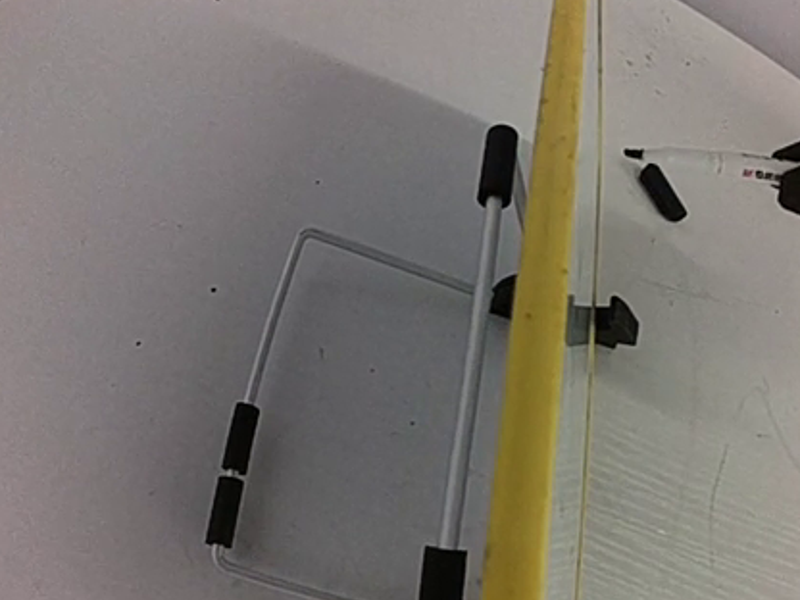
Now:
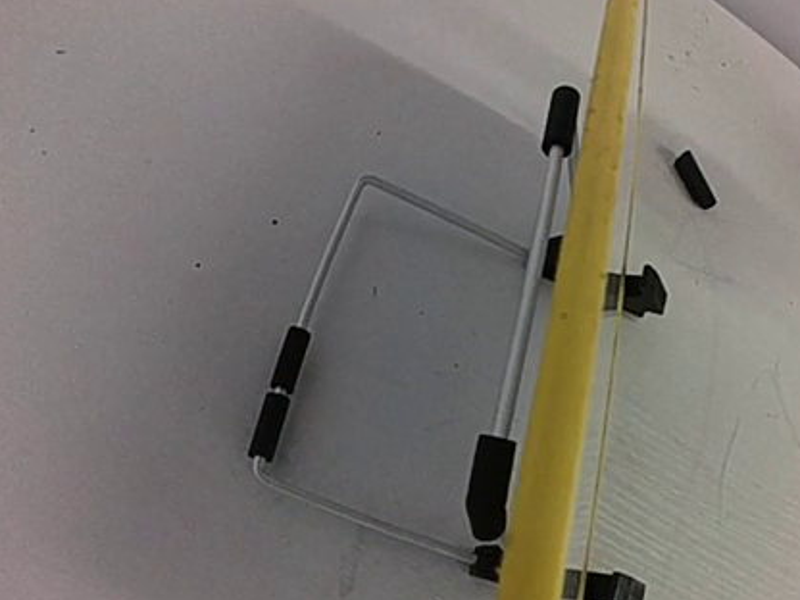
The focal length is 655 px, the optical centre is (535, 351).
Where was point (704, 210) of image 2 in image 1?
[675, 223]
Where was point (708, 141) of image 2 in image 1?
[675, 148]
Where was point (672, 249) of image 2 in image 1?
[641, 269]
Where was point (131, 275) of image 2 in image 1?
[74, 361]
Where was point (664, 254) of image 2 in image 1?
[633, 276]
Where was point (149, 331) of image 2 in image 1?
[95, 418]
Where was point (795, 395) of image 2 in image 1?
[787, 411]
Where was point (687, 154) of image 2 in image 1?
[652, 166]
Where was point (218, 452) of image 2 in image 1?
[174, 541]
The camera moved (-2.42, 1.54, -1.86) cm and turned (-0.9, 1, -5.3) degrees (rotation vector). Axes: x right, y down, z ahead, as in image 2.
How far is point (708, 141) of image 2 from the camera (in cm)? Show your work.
In image 1: (675, 148)
Lens distortion: too large to triangulate
Estimated depth: about 45.7 cm
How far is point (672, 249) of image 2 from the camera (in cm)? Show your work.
In image 1: (641, 269)
Lens distortion: small
With the camera's turn undone = (641, 269) rotated by (0.9, -1, 5.3) degrees = (637, 268)
Shift in x = 637 - 672 = -35 px
Pixels from centre = 637 - 535 = 102 px
Depth = (focal length * move right - pixels from centre * move ahead) / shift = (655 * (-2.42) - 102 * (-1.86)) / (-35) = (-1585.1 - (-189.72)) / (-35) = -1395.38 / (-35) = 39.9 cm
